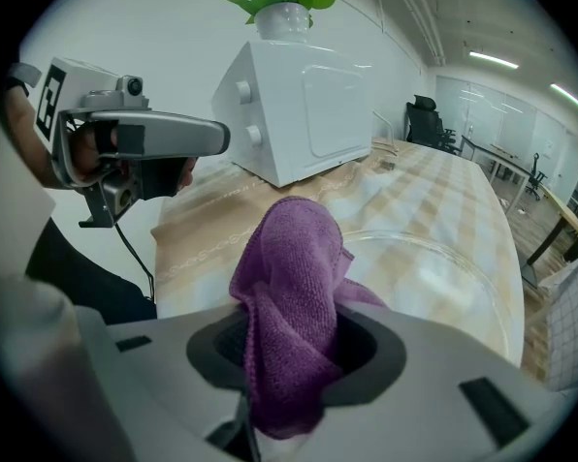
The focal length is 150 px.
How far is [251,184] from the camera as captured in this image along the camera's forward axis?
323 mm

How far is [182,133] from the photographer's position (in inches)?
2.86

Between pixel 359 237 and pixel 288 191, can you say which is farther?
pixel 288 191

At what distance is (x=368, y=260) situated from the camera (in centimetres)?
13.7

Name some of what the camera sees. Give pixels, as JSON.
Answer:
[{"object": "cloth", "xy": [292, 273]}]

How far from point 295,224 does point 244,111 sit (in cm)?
26.4

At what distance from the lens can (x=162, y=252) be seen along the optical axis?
0.685 ft

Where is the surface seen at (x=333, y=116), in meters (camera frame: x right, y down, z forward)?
(0.083, -0.220, 0.229)

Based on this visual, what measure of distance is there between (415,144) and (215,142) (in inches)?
32.51

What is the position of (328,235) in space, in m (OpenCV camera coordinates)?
(0.025, 0.003, 0.091)

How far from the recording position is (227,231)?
0.218m

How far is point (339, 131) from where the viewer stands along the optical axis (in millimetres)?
256

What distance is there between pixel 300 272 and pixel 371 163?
15.28 inches

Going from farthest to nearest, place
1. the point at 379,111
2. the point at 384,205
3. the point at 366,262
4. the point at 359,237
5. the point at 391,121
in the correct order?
the point at 391,121 > the point at 379,111 > the point at 384,205 > the point at 359,237 > the point at 366,262

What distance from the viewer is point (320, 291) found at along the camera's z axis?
0.069 m

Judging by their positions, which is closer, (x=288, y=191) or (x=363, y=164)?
(x=288, y=191)

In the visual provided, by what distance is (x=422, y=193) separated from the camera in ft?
0.686

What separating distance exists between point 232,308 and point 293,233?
0.062 m
